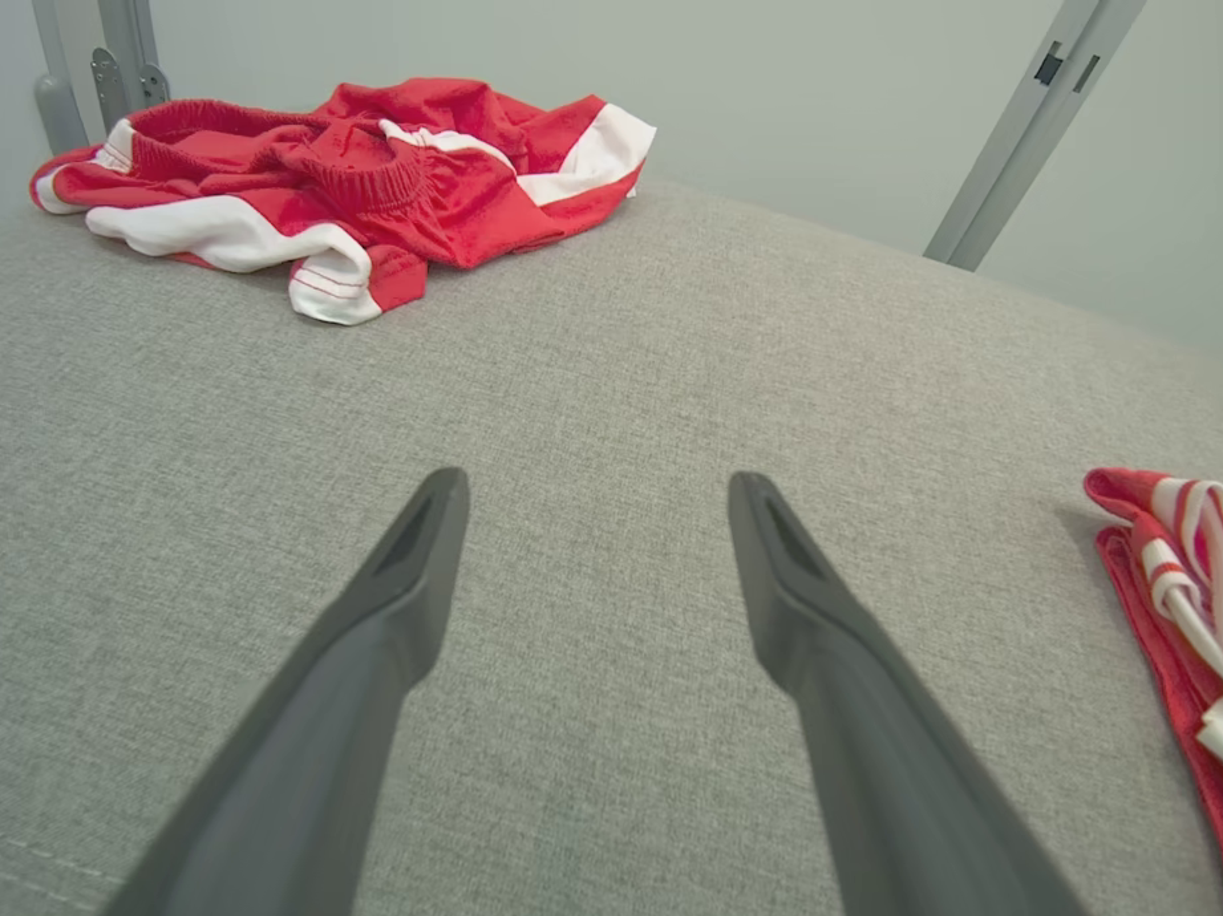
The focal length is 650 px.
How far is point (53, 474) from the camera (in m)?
0.190
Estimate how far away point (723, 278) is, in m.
0.339
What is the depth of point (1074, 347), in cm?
37.6
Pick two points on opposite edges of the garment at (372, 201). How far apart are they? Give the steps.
Real span: about 26.6 cm
Edges: (90, 230), (637, 175)
Span in pixels = sqrt((637 - 90)^2 + (230 - 175)^2) = 550 px
